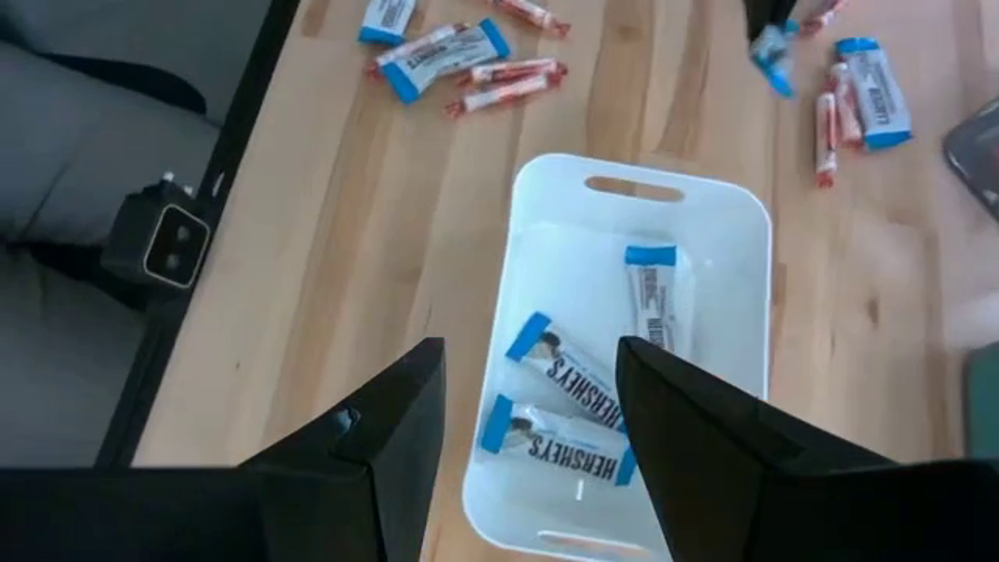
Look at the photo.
The fingertips would draw level with the white bin located at 718,297 after a forward move of 7 inches.
